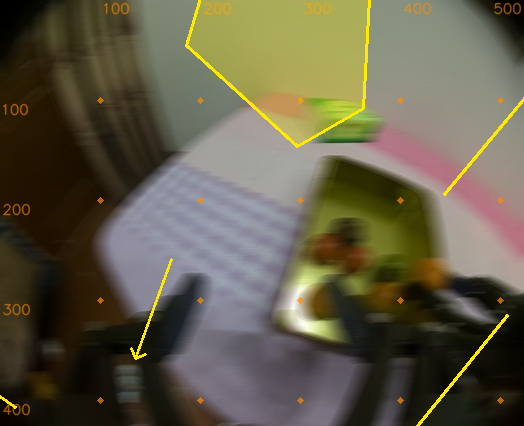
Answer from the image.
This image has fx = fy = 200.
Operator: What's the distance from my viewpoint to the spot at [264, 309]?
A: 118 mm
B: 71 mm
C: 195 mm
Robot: C
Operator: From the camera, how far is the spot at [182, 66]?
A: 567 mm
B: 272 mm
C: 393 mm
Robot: A
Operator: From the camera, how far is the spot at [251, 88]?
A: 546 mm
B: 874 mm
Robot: A
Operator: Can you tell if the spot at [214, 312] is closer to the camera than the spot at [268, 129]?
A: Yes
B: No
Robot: A
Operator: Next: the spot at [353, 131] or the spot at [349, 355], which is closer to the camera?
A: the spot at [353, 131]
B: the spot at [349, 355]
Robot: B
